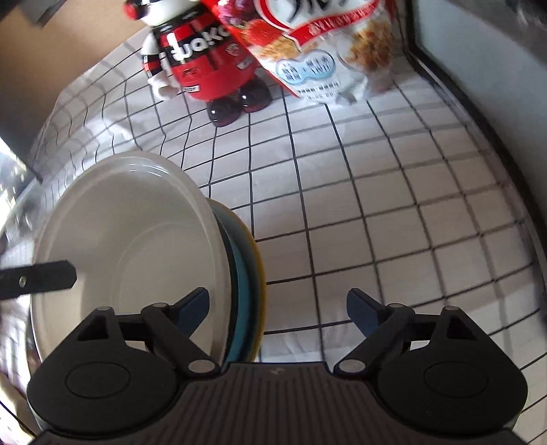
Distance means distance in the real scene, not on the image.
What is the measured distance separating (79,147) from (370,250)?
1.670 feet

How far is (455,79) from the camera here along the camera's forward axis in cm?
18.1

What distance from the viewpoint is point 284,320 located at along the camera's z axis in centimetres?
18.5

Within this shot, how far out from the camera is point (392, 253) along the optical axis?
0.180 metres

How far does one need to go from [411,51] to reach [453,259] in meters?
0.268

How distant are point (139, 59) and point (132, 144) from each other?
0.471ft

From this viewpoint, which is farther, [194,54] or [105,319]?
[194,54]

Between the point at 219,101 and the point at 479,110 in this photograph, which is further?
the point at 219,101

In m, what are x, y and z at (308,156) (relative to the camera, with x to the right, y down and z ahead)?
(0.030, -0.071, 0.244)

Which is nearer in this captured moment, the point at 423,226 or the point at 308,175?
the point at 423,226

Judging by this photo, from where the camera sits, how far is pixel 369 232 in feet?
0.634

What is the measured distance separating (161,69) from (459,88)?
324 millimetres

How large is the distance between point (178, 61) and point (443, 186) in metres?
0.288

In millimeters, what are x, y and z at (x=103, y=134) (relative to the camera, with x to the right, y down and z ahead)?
(-295, -160, 334)

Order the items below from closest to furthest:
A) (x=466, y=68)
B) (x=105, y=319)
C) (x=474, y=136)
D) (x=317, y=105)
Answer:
(x=105, y=319), (x=466, y=68), (x=474, y=136), (x=317, y=105)

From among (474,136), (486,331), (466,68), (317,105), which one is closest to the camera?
(486,331)

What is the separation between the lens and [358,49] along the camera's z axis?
0.657 feet

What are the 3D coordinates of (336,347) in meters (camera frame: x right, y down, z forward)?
(0.041, 0.084, 0.164)

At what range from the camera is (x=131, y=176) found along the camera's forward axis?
0.395 feet

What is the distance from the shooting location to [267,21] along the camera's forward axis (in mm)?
177

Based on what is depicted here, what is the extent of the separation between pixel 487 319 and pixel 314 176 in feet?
0.634

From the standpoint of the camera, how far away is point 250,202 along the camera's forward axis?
0.794 ft

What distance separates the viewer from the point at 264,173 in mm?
252
